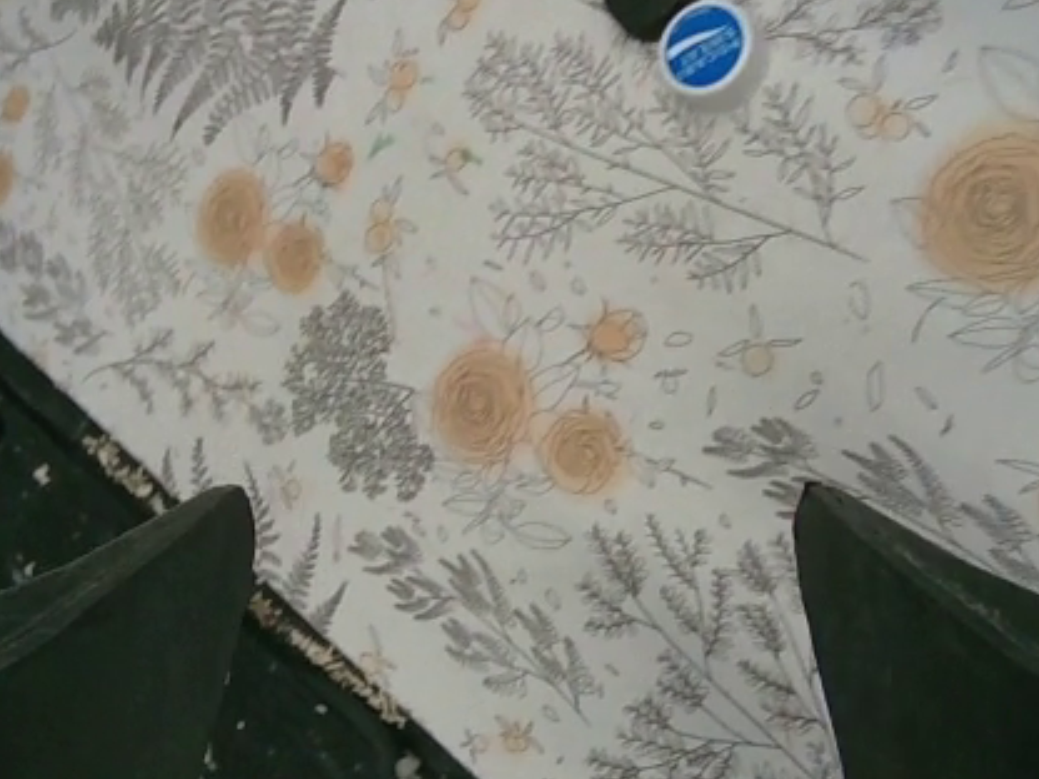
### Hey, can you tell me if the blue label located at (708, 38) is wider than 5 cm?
No

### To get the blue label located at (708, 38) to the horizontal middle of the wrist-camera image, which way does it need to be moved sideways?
left

